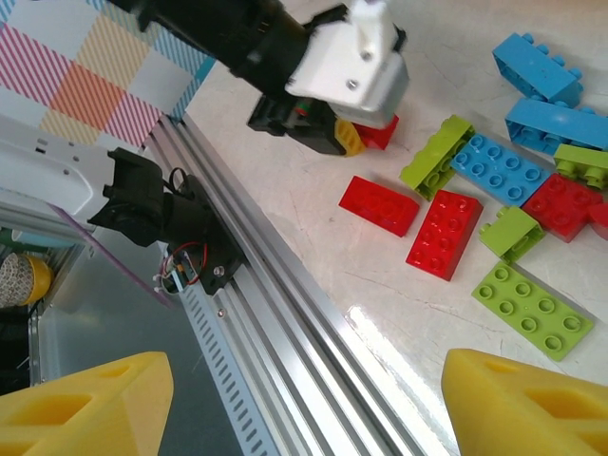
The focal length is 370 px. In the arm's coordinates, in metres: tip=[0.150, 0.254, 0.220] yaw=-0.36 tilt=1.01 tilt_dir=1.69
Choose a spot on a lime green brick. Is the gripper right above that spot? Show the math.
Lime green brick: pixel (543, 318)
Spot straight below the gripper: (494, 376)
Offset right in the picture ≈ 0.038 m
Offset up in the picture ≈ 0.032 m
Picture right, in the arm's axes = (cos(yaw), sin(yaw)) = (cos(-0.36), sin(-0.36)) = (0.936, -0.352)
Picture up, in the arm's axes = (-sin(yaw), cos(yaw)) = (0.352, 0.936)
Move = offset right × picture right + offset up × picture up = 0.038 × (0.936, -0.352) + 0.032 × (0.352, 0.936) = (0.047, 0.017) m
Goal = tip + move = (0.150, 0.254) + (0.047, 0.017) = (0.197, 0.271) m
Length of the move = √(0.047² + 0.017²) = 0.050 m
Lined up (within 0.02 m)? 0.050 ≥ 0.02, so no
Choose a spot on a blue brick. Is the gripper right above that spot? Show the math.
Blue brick: pixel (492, 166)
Spot straight below the gripper: (494, 376)
Offset right in the picture ≈ 0.031 m
Offset up in the picture ≈ 0.141 m
Picture right, in the arm's axes = (cos(yaw), sin(yaw)) = (cos(-0.36), sin(-0.36)) = (0.936, -0.352)
Picture up, in the arm's axes = (-sin(yaw), cos(yaw)) = (0.352, 0.936)
Move = offset right × picture right + offset up × picture up = 0.031 × (0.936, -0.352) + 0.141 × (0.352, 0.936) = (0.079, 0.121) m
Goal = tip + move = (0.150, 0.254) + (0.079, 0.121) = (0.229, 0.375) m
Length of the move = √(0.079² + 0.121²) = 0.145 m
Lined up (within 0.02 m)? 0.145 ≥ 0.02, so no
